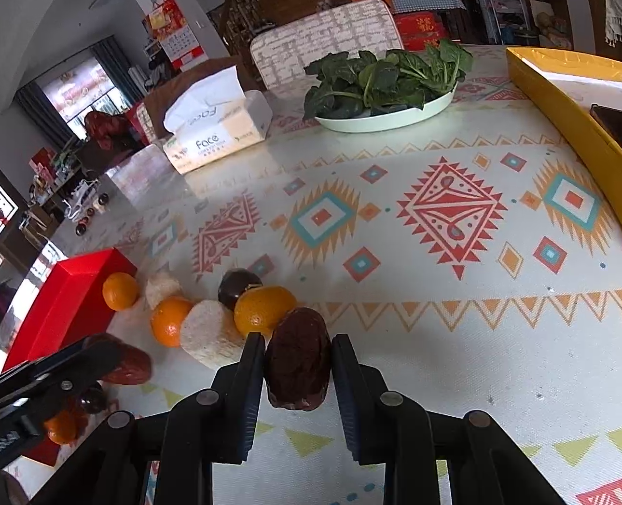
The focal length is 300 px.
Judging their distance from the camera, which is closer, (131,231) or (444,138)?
(444,138)

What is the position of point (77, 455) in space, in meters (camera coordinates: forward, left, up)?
(0.042, 0.057, -0.050)

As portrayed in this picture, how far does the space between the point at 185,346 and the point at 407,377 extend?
0.111m

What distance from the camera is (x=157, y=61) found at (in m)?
2.200

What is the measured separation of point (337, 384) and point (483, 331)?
0.246 ft

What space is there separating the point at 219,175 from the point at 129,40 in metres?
7.700

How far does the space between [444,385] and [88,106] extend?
6996 millimetres

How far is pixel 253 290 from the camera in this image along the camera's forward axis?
0.149 metres

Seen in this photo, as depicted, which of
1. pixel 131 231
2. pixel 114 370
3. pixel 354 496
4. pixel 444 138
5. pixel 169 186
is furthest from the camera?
pixel 169 186

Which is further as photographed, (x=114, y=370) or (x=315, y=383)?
(x=114, y=370)

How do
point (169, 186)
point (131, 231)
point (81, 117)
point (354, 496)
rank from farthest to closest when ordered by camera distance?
1. point (81, 117)
2. point (169, 186)
3. point (131, 231)
4. point (354, 496)

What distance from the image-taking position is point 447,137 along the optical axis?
0.739 ft

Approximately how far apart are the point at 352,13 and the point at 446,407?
2.826ft

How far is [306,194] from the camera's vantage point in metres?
0.242

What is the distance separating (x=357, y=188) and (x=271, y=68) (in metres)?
0.712

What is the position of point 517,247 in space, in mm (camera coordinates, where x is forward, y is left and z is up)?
(137, -116, 4)

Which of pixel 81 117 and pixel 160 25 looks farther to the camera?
pixel 81 117

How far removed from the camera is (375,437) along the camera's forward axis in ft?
0.217

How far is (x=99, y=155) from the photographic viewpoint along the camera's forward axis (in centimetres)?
282.4

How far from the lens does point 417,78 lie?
23.0cm

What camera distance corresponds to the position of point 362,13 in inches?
23.29

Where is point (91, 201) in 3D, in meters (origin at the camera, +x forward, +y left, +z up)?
(0.661, 0.616, 0.153)

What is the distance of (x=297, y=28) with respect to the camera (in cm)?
64.6
